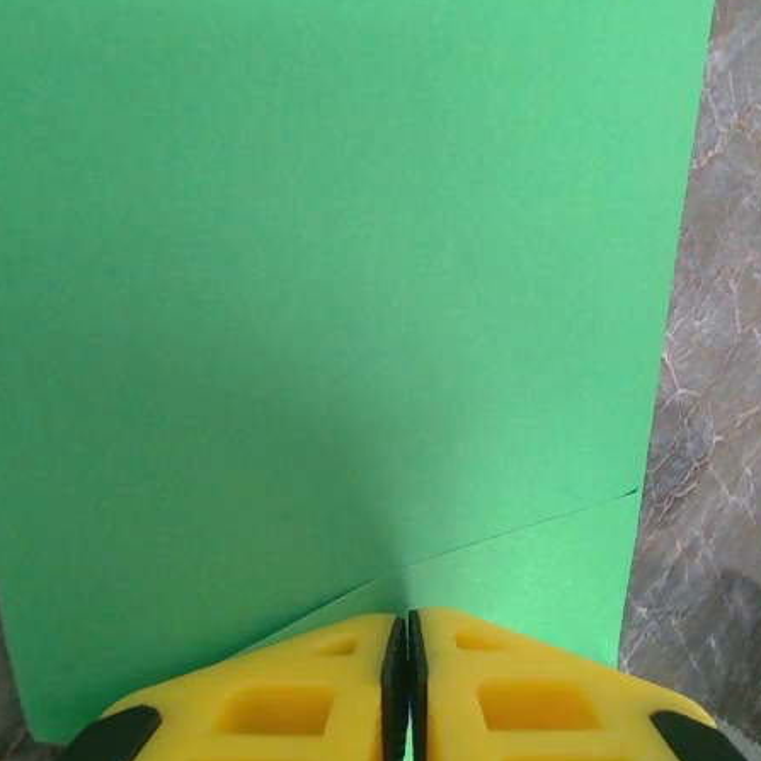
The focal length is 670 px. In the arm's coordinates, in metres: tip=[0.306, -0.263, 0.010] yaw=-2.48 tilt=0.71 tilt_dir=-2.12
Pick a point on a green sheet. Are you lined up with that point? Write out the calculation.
Green sheet: at (297, 259)
Going straight down, the gripper lands at: (399, 636)
Error right in the image ~ -0.014 m
Error up in the image ~ 0.052 m
Image right, in the arm's axes = (cos(yaw), sin(yaw)) = (cos(-2.48), sin(-2.48)) = (-0.789, -0.614)
Image up, in the arm's axes = (-sin(yaw), cos(yaw)) = (0.614, -0.789)
Move = error right * image right + error up * image up = -0.014 * (-0.789, -0.614) + 0.052 * (0.614, -0.789) = (0.043, -0.032) m
New position = tip + move = (0.306, -0.263) + (0.043, -0.032) = (0.349, -0.295) m
Distance to move = sqrt(0.043**2 + (-0.032)**2) = 0.054 m
Lined up (within 0.02 m)? 0.054 >= 0.02, so no
